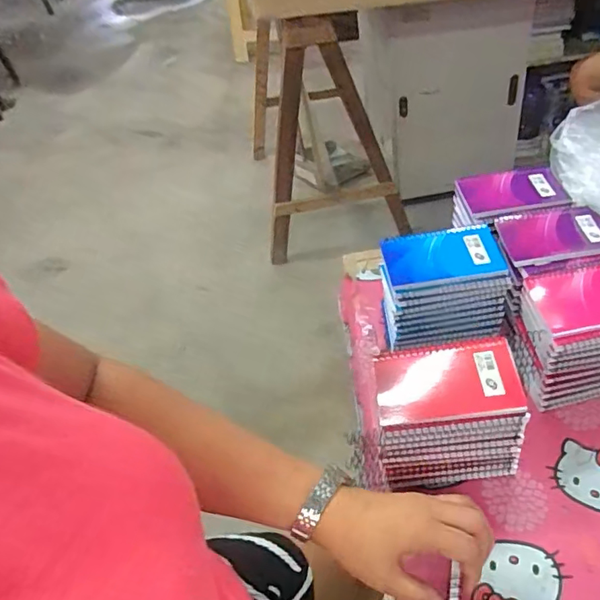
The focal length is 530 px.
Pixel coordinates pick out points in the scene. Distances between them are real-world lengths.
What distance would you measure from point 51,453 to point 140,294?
1744 mm

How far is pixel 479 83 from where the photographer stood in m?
1.686

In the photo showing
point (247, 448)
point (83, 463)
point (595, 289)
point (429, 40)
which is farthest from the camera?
point (429, 40)

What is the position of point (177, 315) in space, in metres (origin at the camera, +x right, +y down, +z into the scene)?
(-0.363, 0.057, 1.841)

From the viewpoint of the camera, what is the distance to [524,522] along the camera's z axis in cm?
45.8

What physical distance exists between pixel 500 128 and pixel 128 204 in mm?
1488

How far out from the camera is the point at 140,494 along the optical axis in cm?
27.4

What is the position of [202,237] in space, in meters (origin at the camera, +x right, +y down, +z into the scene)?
(-0.328, -0.224, 2.115)

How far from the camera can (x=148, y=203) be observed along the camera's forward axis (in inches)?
91.33

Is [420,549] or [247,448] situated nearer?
[420,549]

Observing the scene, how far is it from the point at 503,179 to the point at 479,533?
1.537 feet

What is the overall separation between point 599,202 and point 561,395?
9.33 inches

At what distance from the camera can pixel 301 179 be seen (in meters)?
2.205

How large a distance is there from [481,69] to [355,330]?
4.369ft

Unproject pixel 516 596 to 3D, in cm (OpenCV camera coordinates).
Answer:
(19.1, 26.2, 41.7)

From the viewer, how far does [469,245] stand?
58.1 cm

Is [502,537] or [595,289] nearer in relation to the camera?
[502,537]

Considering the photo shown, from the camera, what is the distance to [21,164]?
101.60 inches

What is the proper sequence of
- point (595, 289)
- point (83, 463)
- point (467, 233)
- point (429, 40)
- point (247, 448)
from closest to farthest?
point (83, 463), point (247, 448), point (595, 289), point (467, 233), point (429, 40)

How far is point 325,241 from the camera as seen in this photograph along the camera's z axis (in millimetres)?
1971

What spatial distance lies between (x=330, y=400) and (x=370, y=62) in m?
1.147

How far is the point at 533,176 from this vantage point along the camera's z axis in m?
0.659

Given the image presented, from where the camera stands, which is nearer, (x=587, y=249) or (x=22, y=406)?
(x=22, y=406)
